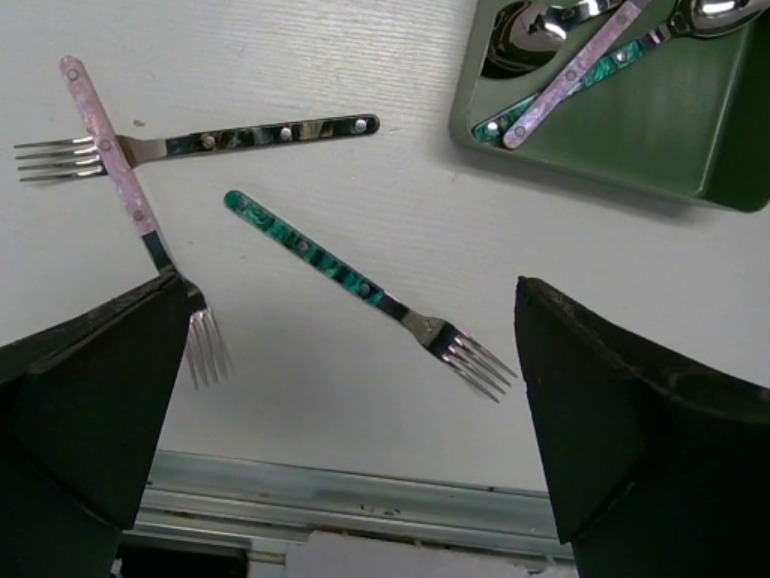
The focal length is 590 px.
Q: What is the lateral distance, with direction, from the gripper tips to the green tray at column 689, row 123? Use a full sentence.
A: Measured left/right from the fingertips, the green tray sits 0.213 meters to the right.
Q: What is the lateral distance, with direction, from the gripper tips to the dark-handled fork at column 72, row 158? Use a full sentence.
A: Measured left/right from the fingertips, the dark-handled fork at column 72, row 158 sits 0.179 meters to the left.
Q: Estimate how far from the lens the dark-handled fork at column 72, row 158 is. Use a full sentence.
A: The dark-handled fork at column 72, row 158 sits 0.360 meters from the camera.
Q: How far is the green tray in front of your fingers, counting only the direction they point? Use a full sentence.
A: Ignoring sideways offset, the green tray is ahead of the fingertips along the gripper's axis by 0.213 meters.
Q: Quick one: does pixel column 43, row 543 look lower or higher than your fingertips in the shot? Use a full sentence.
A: In the shot, pixel column 43, row 543 appears lower than the fingertips.
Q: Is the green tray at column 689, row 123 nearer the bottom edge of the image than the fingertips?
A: No.
